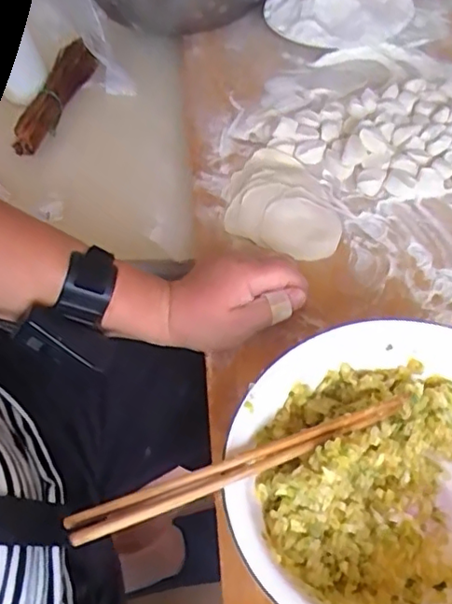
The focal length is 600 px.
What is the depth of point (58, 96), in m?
0.740
